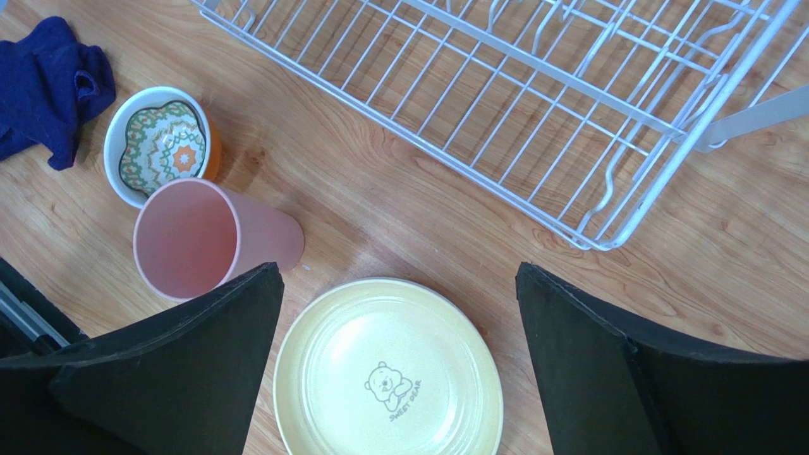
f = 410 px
Query: For the pink tumbler to be deleted by the crop, which half of the frame should be trimmed off, right or left?
Result: Left.
Query: If I push the pink tumbler from its right side, will it move toward the centre or away from the centre of the photo?
Result: Away from the centre.
